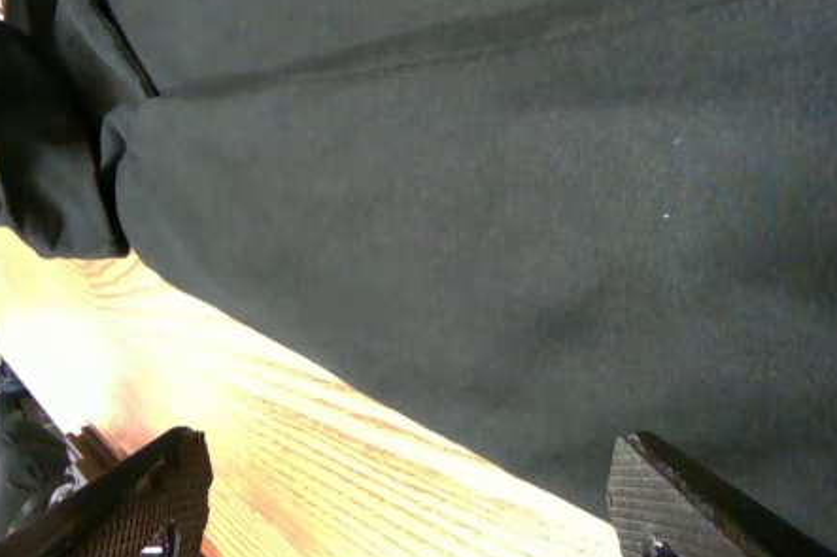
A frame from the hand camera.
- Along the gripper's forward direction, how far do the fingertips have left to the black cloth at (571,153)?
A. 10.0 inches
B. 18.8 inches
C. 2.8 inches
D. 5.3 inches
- C
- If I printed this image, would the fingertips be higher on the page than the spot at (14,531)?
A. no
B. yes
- B
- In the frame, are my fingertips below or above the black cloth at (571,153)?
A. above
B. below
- B
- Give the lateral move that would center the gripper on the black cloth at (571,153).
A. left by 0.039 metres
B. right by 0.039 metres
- B
